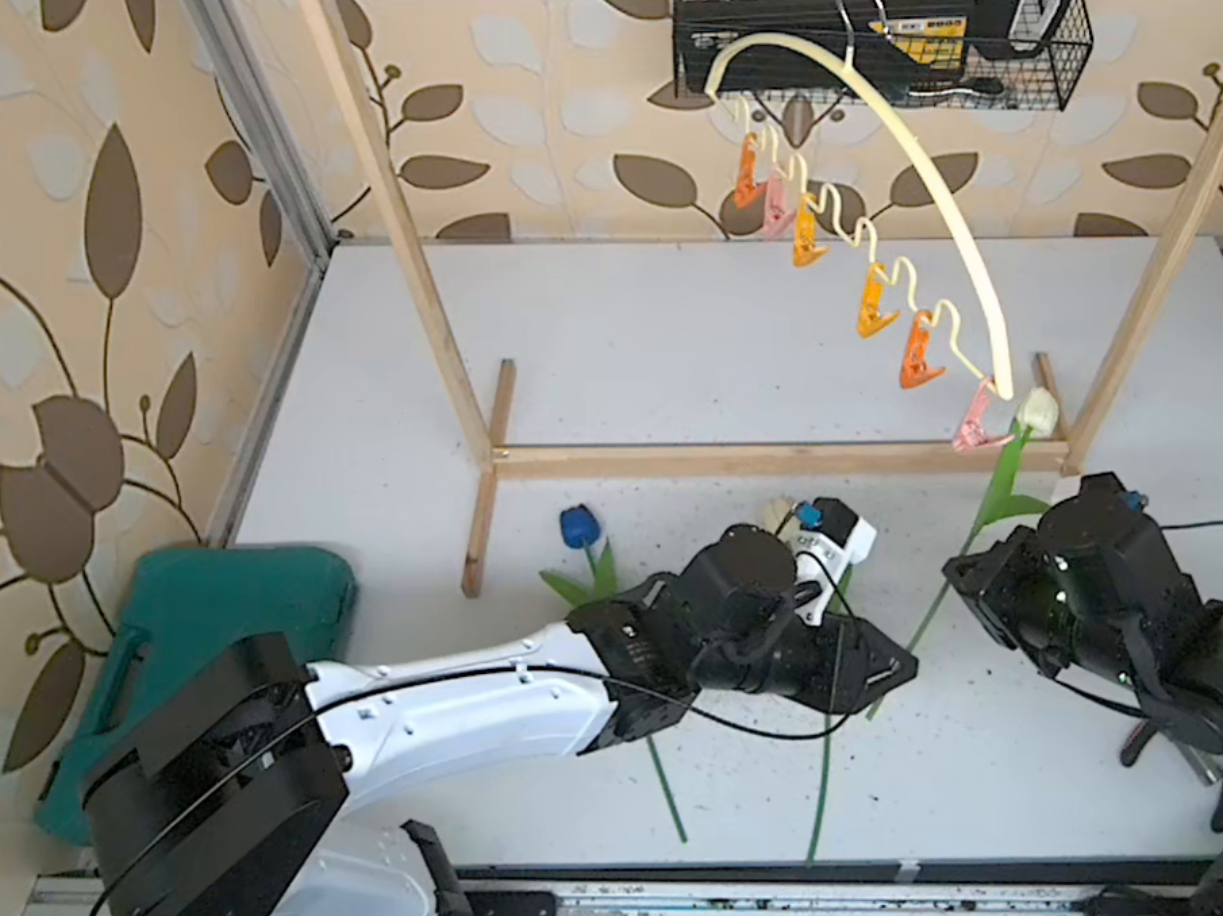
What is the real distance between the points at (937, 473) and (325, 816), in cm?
71.2
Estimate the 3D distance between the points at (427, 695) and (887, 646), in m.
0.356
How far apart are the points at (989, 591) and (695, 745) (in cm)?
32.1
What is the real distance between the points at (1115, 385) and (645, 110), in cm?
57.3
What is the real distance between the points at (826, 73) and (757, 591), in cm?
34.3
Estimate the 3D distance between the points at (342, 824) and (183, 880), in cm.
6.7
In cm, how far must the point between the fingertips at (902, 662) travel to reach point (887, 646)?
4.6
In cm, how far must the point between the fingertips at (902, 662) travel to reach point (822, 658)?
10.4
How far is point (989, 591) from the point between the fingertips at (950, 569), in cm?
11.1
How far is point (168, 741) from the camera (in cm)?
45.6
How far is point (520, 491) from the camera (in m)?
1.012
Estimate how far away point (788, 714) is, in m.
0.873
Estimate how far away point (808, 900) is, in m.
0.785
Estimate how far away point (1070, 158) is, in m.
1.167
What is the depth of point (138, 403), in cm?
91.7
